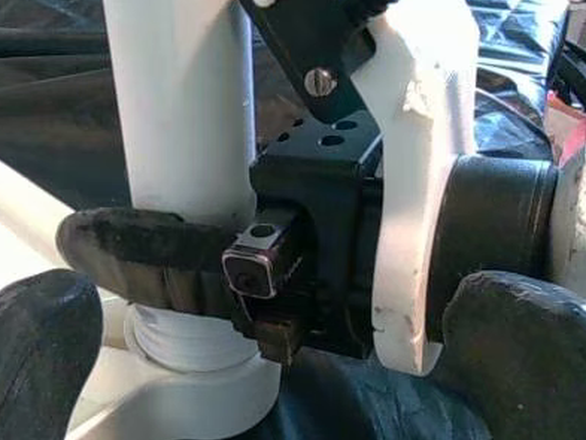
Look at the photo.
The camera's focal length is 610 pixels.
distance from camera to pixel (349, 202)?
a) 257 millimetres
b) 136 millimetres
b

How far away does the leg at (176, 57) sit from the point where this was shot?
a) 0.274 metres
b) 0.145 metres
b

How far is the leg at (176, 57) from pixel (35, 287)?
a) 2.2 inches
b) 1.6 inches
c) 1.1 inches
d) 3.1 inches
d

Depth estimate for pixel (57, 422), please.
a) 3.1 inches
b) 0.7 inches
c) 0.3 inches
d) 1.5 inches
a

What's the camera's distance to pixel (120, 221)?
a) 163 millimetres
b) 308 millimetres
a

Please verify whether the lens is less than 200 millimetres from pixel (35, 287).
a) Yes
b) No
a

